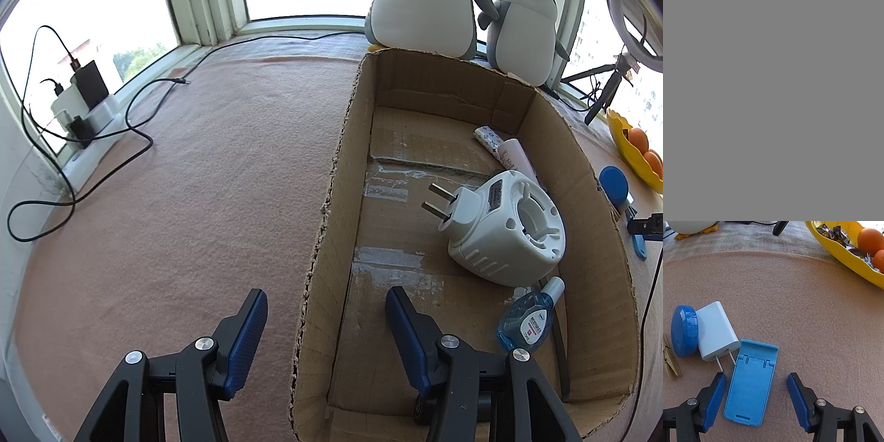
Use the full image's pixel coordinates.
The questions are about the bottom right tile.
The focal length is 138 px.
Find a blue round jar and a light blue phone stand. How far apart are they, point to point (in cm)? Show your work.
Blue round jar: at (685, 331), depth ≈ 10.0 cm
Light blue phone stand: at (750, 385), depth ≈ 11.7 cm
Gap in the image plane ≈ 7.1 cm
Depth gap = 11.7 − 10.0 = 1.7 cm
Straight-line distance = √(gap in the image plane² + depth gap²) = √(7.1² + 1.7²) = 7.3 cm
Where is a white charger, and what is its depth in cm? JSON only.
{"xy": [717, 330], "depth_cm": 11.4}
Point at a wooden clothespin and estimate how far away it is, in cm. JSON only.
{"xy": [667, 357], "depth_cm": 11.8}
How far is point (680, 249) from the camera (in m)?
0.190
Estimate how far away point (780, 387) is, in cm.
12.0
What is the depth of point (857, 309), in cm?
14.5
